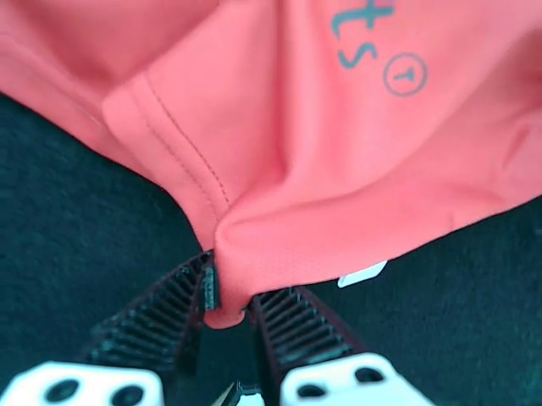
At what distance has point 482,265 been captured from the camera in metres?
0.161

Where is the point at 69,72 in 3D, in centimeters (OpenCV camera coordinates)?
(-6.4, -4.2, 13.0)

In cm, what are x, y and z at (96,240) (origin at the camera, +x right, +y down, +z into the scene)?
(-6.8, 1.8, 15.9)

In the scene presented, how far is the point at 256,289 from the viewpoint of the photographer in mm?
111

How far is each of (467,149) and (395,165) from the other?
3.0 centimetres

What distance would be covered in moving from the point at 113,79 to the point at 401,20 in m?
0.098

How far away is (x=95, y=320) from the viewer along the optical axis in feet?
0.572

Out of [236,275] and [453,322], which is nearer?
[236,275]

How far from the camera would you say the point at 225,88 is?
0.130m

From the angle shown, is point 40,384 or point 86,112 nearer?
point 40,384

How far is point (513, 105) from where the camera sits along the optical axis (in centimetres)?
13.9

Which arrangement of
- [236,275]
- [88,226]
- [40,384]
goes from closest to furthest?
[40,384], [236,275], [88,226]

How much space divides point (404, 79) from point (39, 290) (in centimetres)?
17.0

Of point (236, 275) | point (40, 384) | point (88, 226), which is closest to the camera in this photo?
point (40, 384)

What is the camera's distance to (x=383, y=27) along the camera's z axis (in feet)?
0.419

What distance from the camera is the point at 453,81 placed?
0.435ft

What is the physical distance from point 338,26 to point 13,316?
181 mm

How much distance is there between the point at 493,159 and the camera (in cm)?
14.3

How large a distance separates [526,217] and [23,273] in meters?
0.209

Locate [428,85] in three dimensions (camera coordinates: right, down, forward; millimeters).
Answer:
(58, -39, 133)

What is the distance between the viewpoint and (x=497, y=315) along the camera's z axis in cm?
17.1

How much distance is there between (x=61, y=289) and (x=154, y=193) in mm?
64

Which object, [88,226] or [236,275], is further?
[88,226]
